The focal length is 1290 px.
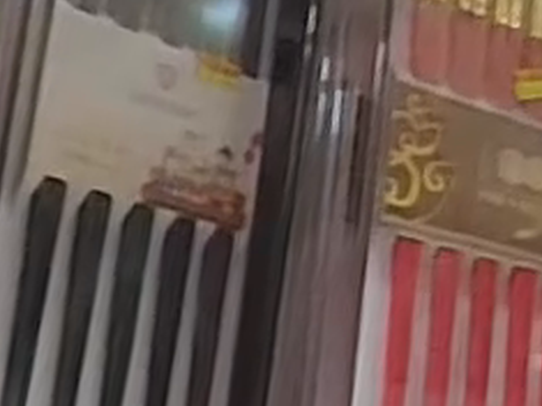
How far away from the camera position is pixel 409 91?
512mm

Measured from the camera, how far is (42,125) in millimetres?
479

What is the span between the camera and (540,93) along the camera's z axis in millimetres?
553

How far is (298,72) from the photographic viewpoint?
1.852 feet

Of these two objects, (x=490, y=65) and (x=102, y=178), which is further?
(x=490, y=65)

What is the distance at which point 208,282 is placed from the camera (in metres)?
0.519

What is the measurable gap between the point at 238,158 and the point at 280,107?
4.5 centimetres

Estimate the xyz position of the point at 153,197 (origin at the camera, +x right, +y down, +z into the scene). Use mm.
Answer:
(-45, -2, 503)

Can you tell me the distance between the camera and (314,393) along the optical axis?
1.649ft

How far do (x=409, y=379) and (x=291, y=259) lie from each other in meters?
0.079

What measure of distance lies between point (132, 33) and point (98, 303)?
10.4 centimetres

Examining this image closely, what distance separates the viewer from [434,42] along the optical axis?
1.742 ft

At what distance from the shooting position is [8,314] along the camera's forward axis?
465 mm

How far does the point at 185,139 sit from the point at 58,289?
80 millimetres

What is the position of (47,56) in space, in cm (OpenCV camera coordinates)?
(-8.1, -5.3, 48.3)

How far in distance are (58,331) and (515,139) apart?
202 millimetres

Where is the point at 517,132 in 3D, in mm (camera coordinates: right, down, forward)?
(104, -30, 536)

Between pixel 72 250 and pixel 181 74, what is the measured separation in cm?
8.5

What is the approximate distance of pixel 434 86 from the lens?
1.696 ft
